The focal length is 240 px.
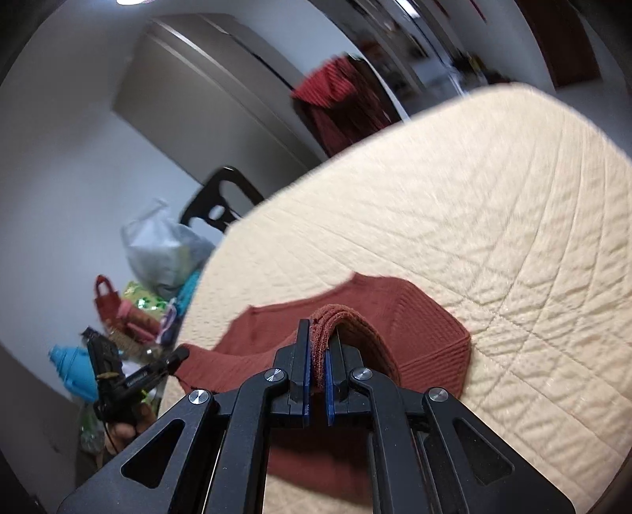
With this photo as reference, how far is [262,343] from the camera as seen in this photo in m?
0.292

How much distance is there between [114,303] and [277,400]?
0.973 m

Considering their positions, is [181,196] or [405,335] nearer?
[405,335]

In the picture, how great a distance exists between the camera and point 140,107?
82.7 centimetres

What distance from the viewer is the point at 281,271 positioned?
1.252 ft

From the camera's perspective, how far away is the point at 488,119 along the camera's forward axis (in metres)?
0.233

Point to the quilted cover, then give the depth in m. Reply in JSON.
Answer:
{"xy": [494, 222], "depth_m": 0.172}

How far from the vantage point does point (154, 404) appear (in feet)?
1.570

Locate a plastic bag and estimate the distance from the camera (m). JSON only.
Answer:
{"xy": [166, 245], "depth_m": 0.782}

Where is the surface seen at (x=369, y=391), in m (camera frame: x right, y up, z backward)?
(0.018, -0.042, -0.072)

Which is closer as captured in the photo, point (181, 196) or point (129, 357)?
point (129, 357)

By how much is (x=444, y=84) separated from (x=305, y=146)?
2.557m

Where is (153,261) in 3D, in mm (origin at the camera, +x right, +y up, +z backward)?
(-608, 16, -778)

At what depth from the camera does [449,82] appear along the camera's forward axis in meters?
1.974

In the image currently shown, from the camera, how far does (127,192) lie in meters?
0.876

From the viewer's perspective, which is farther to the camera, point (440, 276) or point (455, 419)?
point (440, 276)

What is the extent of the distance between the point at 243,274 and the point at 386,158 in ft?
1.136

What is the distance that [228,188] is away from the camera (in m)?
0.846

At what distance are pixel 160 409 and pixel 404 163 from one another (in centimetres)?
71.2
